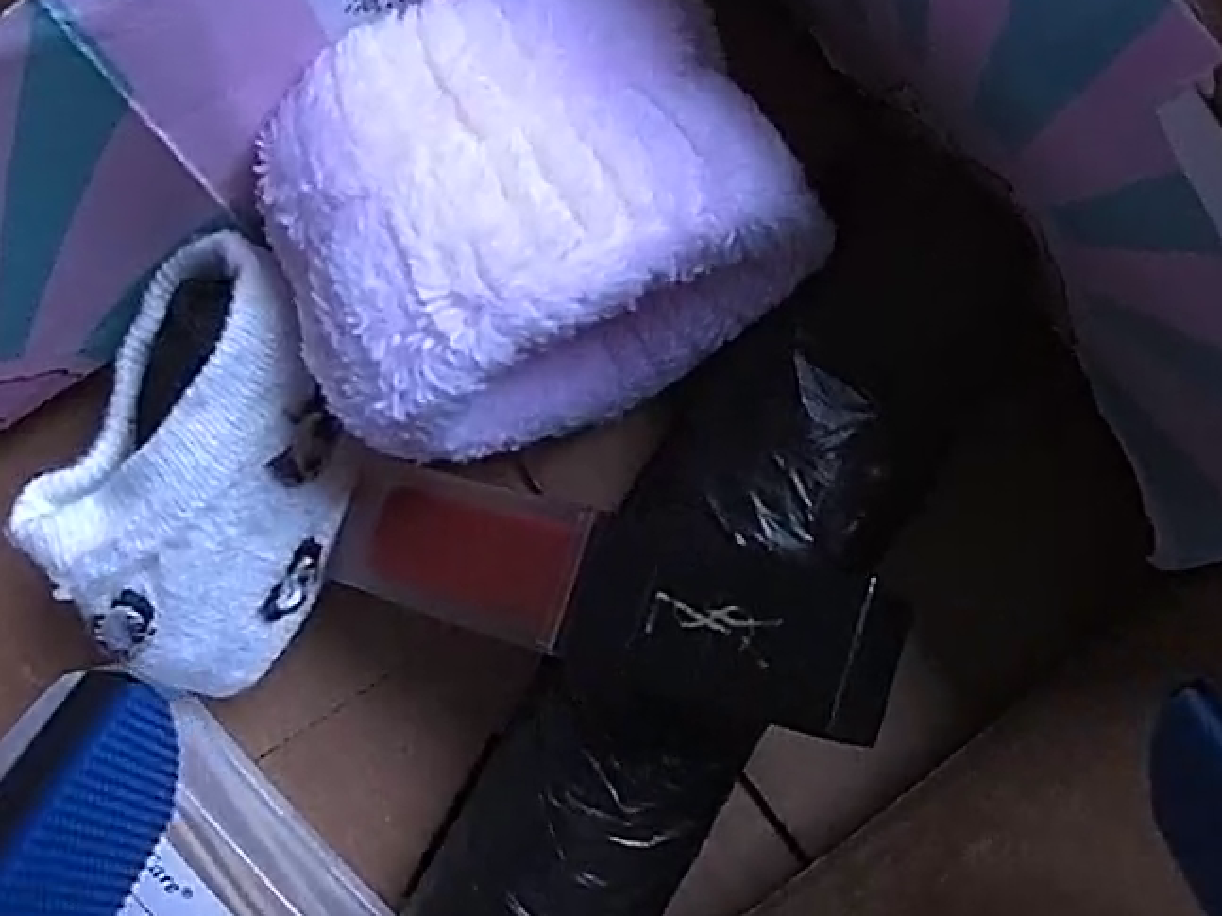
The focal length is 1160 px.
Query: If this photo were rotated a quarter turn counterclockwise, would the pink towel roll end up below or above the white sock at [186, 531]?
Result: above
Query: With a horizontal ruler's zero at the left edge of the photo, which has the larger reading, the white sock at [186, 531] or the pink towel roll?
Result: the pink towel roll
